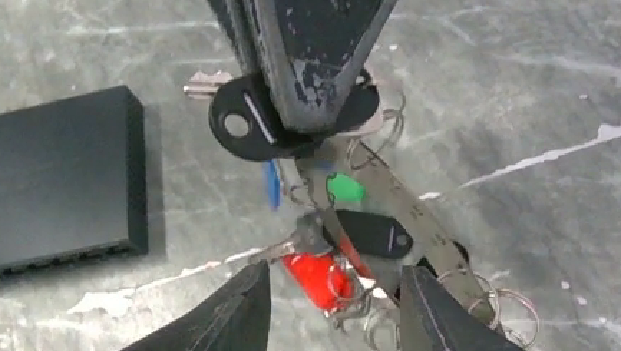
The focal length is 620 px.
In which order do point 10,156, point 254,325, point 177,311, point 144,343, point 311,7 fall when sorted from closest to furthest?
point 144,343, point 254,325, point 311,7, point 177,311, point 10,156

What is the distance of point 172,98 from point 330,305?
0.562ft

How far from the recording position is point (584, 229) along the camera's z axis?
1.028ft

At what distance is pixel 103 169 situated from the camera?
0.361 metres

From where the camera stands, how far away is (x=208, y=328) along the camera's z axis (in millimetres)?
102

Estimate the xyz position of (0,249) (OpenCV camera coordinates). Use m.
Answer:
(-0.170, 0.041, 0.354)

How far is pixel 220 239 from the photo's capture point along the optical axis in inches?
13.96

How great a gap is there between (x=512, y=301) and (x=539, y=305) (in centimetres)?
1.4

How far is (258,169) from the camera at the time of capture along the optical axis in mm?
368

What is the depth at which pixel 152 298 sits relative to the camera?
1.143ft

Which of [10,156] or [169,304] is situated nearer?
[169,304]

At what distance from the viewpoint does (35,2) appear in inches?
18.22

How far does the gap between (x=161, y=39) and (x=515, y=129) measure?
9.32 inches

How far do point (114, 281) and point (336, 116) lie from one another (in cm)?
24.6

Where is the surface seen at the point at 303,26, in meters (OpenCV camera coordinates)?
(-0.001, -0.037, 0.158)

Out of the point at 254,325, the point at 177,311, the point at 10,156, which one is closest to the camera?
the point at 254,325

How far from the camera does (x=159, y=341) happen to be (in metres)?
0.098

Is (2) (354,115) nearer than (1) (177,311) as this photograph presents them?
Yes

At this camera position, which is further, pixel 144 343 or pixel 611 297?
pixel 611 297

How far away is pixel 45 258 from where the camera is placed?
34.7 centimetres

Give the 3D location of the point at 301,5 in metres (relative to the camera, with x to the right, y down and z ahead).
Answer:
(-0.002, -0.043, 0.160)

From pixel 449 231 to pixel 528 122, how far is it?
7.9cm

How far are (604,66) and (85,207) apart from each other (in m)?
0.305
